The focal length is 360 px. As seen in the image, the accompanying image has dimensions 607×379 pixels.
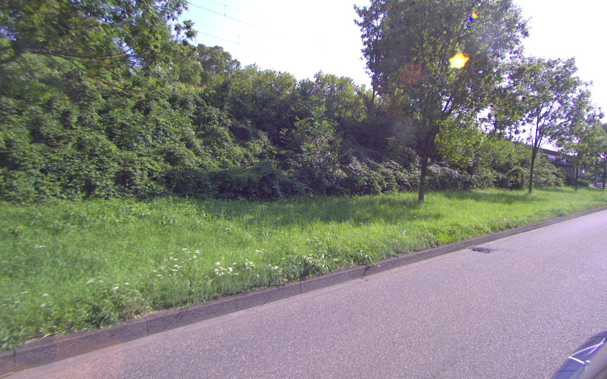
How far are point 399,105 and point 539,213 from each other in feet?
20.5

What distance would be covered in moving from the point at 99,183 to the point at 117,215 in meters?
1.95

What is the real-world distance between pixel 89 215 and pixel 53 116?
21.6ft

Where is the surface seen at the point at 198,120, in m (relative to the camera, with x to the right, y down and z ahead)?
(-4.57, -2.89, 15.35)

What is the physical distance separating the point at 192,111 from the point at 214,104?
4.38 ft

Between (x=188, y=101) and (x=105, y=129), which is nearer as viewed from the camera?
(x=105, y=129)

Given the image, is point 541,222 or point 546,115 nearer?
point 541,222

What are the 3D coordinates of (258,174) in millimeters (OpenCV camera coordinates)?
(-1507, -479, 11865)

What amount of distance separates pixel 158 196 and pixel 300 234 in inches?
177

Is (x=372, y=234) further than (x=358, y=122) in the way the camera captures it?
No

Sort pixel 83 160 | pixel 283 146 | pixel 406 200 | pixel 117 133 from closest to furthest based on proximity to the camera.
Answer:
pixel 83 160
pixel 117 133
pixel 406 200
pixel 283 146

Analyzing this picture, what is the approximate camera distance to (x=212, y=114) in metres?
15.5

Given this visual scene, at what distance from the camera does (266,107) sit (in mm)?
18832

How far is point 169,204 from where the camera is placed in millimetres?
8571

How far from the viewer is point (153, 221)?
7119 millimetres

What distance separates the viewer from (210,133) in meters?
14.7

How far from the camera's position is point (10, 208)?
7433 millimetres

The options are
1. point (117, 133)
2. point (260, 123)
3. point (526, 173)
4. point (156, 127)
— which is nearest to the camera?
point (117, 133)

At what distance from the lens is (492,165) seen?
30112mm

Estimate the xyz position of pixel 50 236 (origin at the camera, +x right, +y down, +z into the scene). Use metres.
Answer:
(-4.30, 0.78, 5.96)

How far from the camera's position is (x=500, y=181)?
28308mm

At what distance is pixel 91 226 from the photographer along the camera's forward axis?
672 centimetres

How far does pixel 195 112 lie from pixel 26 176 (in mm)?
8445
